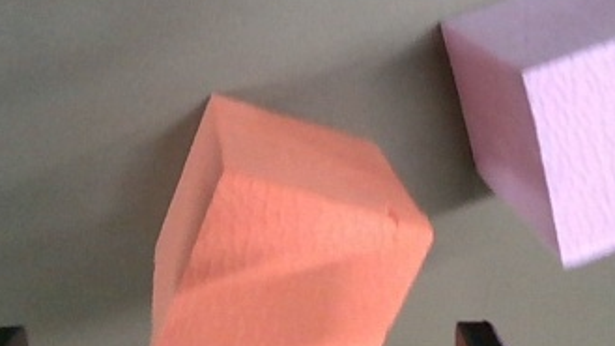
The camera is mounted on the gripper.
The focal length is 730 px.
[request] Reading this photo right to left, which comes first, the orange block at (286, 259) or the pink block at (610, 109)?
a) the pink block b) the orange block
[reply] a
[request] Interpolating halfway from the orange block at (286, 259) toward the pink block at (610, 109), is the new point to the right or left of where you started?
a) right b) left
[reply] a
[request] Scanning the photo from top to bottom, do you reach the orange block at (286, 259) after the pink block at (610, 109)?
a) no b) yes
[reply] b
